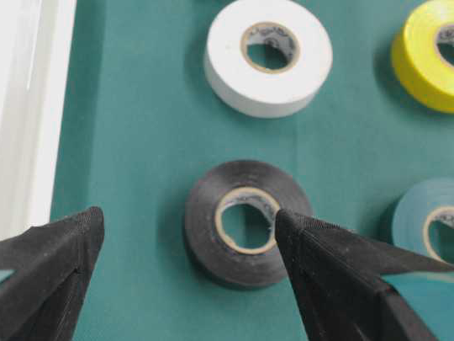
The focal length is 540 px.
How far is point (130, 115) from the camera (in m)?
0.315
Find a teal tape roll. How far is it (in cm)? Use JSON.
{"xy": [426, 204], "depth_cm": 29.6}
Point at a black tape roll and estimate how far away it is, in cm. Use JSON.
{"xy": [258, 184], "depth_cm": 28.9}
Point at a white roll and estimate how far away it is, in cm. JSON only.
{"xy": [261, 92], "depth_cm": 30.9}
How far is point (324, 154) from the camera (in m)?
0.320
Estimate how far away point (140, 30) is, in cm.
33.6
